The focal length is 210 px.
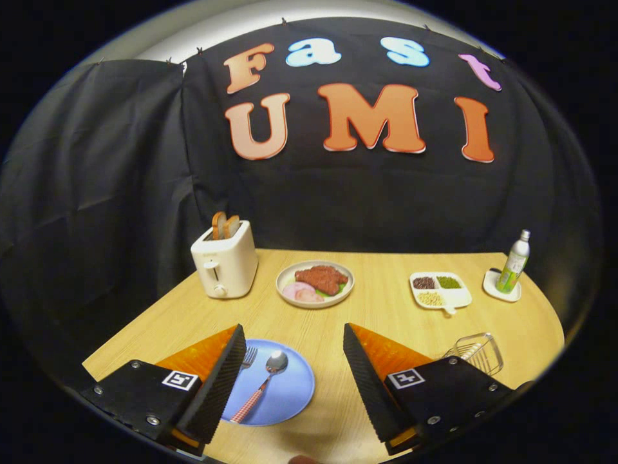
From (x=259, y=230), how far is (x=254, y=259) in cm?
25.6

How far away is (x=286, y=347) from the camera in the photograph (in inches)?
12.11

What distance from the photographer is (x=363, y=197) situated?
0.71 meters

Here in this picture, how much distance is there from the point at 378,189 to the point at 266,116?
503 mm

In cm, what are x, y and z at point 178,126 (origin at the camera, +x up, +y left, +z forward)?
(58.2, 59.8, 73.4)

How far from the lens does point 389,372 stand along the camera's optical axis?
73 mm

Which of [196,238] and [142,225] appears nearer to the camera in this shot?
[142,225]

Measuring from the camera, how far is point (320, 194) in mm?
744

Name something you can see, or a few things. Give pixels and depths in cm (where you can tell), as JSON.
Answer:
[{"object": "fork", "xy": [249, 356]}, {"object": "blue plate", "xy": [290, 392], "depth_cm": 22.5}, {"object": "wire cutlery holder", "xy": [476, 353]}, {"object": "spoon", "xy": [264, 380], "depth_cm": 25.2}, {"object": "pale wooden table", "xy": [329, 322], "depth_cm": 40.3}]

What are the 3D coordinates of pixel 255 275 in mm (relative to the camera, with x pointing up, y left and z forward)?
(-157, 167, 640)

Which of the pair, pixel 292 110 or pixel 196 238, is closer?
pixel 292 110

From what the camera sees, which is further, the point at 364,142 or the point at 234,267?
the point at 364,142

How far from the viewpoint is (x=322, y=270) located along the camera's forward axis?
56.6 centimetres

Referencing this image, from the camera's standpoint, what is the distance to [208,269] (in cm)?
46.1

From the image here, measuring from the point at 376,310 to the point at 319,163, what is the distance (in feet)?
1.82

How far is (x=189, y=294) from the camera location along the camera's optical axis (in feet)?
1.73

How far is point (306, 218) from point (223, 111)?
62.3 cm

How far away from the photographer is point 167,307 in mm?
450
